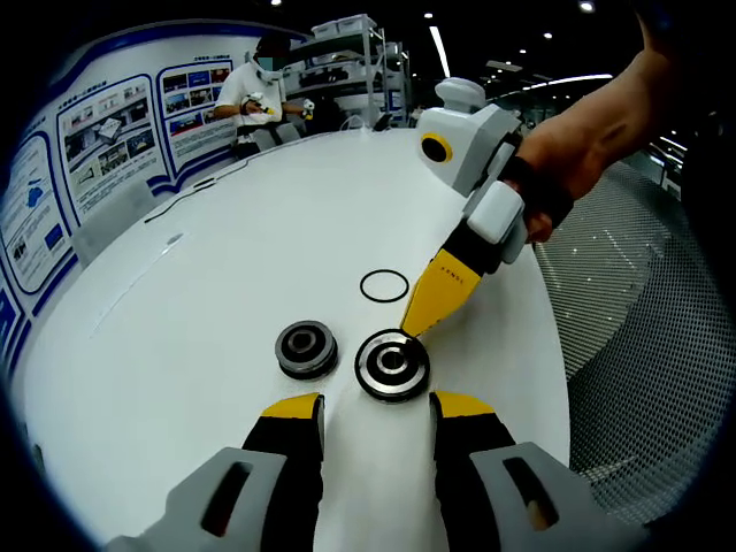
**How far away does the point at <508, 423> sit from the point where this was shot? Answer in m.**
From the lens, the point at <508, 423> is about 0.117 metres away.

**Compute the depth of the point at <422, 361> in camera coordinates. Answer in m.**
Relative to the camera, the point at <422, 361> sits at a depth of 0.140 metres.

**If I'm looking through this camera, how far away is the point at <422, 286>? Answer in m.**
The depth of the point at <422, 286> is 0.123 metres.

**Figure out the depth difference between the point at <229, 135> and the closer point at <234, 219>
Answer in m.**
The depth of the point at <229, 135> exceeds that of the point at <234, 219> by 1.529 metres.

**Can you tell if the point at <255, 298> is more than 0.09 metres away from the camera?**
Yes.

